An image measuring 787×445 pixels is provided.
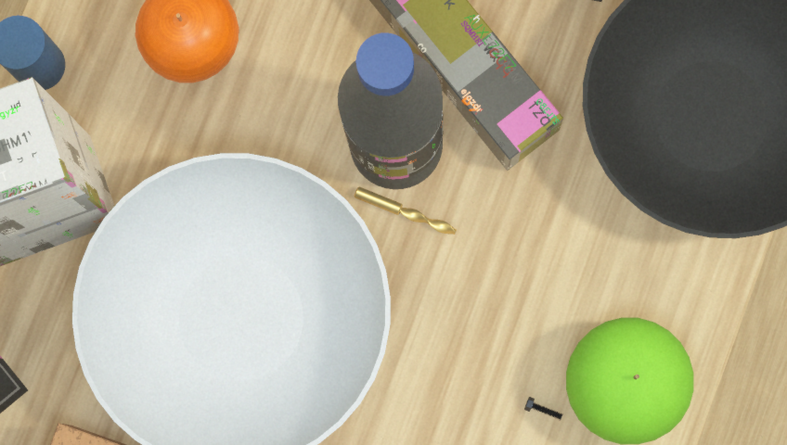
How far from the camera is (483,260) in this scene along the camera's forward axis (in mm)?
1177

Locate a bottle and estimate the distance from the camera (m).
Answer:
(392, 113), 1.014 m

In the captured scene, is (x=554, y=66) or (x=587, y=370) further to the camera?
(x=554, y=66)

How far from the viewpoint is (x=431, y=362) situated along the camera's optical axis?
116.9cm

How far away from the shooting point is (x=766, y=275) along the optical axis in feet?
6.300

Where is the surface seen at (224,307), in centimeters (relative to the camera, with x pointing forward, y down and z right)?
(117.4, 5.4, -10.8)

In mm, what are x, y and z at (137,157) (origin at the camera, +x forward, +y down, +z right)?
(1193, -42, -165)

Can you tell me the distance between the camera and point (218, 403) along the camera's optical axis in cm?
116.1

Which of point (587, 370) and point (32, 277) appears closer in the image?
point (587, 370)

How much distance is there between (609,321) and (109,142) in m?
0.341

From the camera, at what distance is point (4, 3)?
6.512 feet

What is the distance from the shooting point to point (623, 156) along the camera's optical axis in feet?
3.808

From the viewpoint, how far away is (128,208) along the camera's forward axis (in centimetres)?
113.7

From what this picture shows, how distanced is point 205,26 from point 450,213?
0.641ft

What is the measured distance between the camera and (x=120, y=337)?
1.153 meters

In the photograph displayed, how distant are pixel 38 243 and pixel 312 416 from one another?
0.668ft
